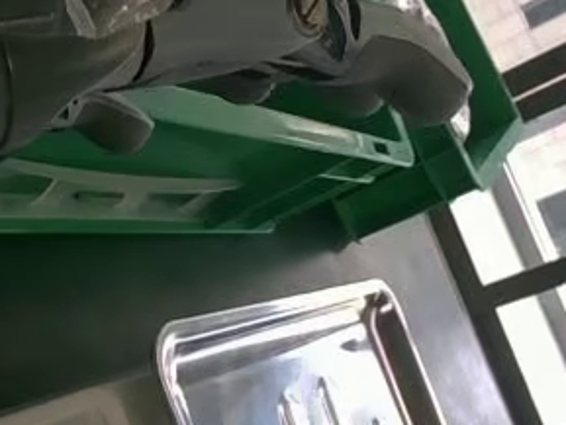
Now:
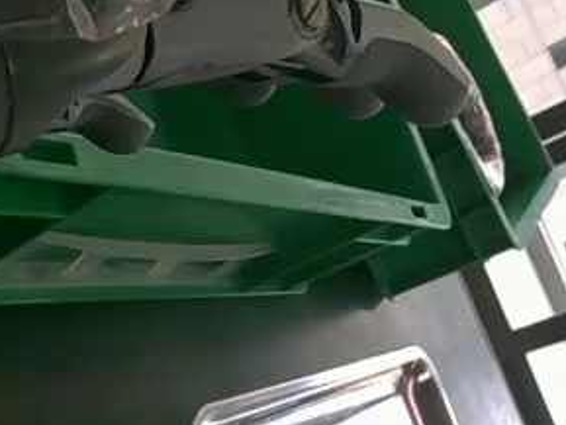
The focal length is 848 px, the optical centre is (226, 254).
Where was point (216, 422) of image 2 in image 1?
[181, 338]
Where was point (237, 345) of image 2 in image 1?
[206, 282]
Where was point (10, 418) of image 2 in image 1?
out of view
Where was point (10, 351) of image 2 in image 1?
out of view
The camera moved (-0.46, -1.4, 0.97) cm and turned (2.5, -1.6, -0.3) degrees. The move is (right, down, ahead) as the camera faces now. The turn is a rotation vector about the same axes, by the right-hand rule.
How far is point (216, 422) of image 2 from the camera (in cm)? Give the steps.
Same point in image 1: (181, 338)
Lens distortion: small
With the camera's turn undone = (181, 338) rotated by (-2.5, 1.6, 0.3) degrees = (204, 375)
Parallax in y = 375 − 422 = -47 px
Pixels from centre = 375 − 254 = 121 px
Depth = (focal length × move down − pixels from centre × move ahead) / parallax = (848 × (-1.4) − 121 × 0.97) / (-47) = (-1187.2 − 117.37) / (-47) = -1304.57 / (-47) = 27.8 cm
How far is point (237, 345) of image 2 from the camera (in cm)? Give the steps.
Same point in image 1: (206, 282)
Lens distortion: small
With the camera's turn undone = (206, 282) rotated by (-2.5, 1.6, 0.3) degrees = (229, 319)
Parallax in y = 319 − 345 = -26 px
Pixels from centre = 319 − 254 = 65 px
Depth = (focal length × move down − pixels from centre × move ahead) / parallax = (848 × (-1.4) − 65 × 0.97) / (-26) = (-1187.2 − 63.05) / (-26) = -1250.25 / (-26) = 48.1 cm
